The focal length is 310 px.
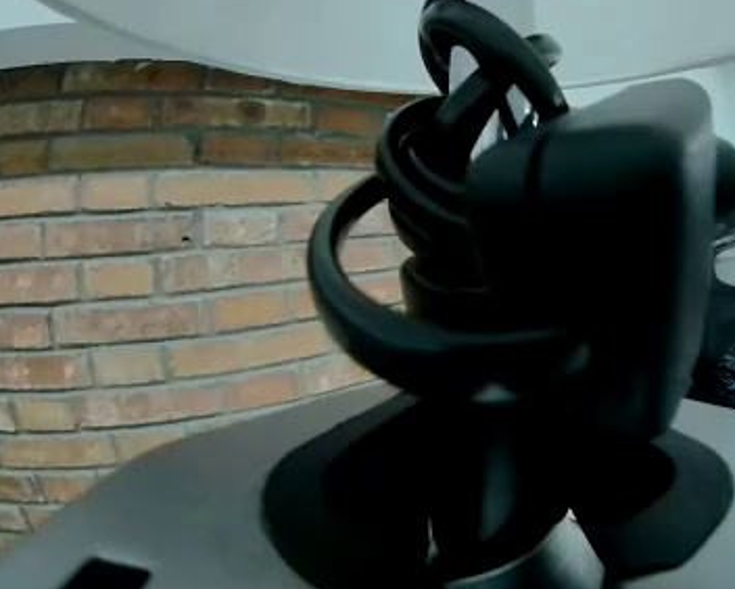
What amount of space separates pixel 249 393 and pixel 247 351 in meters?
0.063

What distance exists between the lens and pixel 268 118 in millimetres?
459

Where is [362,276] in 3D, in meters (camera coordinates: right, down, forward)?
(-0.009, -0.028, 0.533)

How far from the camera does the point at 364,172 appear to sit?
513mm

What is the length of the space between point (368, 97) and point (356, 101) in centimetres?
2.5

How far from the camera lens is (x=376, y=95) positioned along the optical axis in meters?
0.499

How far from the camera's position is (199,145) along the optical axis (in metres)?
0.439

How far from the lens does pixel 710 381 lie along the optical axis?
2.512 ft

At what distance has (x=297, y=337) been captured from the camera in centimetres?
51.2

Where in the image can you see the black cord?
(439, 211)

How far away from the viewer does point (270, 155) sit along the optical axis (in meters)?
0.469

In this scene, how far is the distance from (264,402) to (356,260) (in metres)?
0.259

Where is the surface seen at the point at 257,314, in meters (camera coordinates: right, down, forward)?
(-0.160, 0.031, 0.492)

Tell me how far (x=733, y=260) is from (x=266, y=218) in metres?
0.536

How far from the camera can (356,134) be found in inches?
19.75
